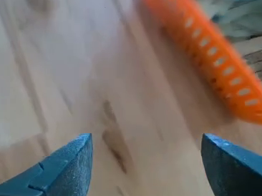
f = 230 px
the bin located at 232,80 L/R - Right.
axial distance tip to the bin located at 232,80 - 29 millimetres.
